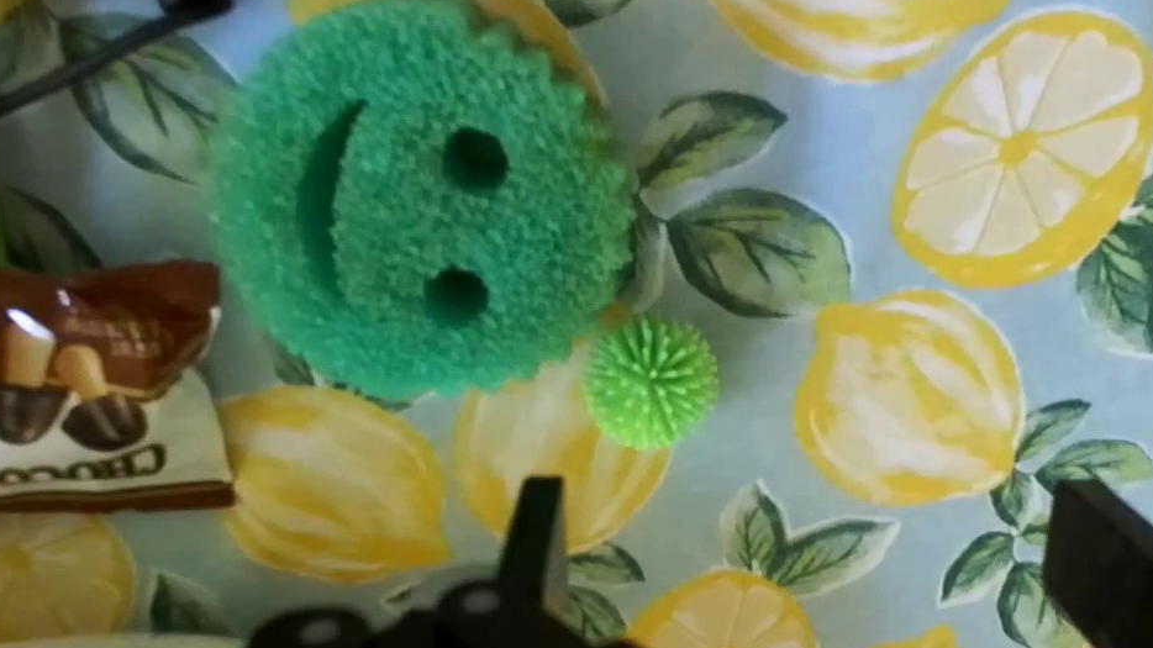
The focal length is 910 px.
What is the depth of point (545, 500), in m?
0.14
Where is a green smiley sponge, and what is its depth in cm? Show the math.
Pixel: (390, 217)
Endpoints: (265, 56), (571, 347)
Apparent span = sqrt((571 - 265)**2 + (347 - 56)**2) = 422 px
Actual span ~ 9.6 cm
Depth = focal length * actual span / apparent span = 910 * 9.6 / 422 = 20.7 cm
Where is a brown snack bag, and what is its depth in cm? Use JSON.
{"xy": [32, 379], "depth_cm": 23.5}
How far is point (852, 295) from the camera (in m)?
0.27
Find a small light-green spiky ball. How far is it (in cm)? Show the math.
Pixel: (653, 383)
Endpoints: (591, 412), (711, 354)
Apparent span = sqrt((711 - 591)**2 + (412 - 354)**2) = 133 px
Actual span ~ 3.7 cm
Depth = focal length * actual span / apparent span = 910 * 3.7 / 133 = 25.3 cm
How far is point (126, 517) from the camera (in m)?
0.29
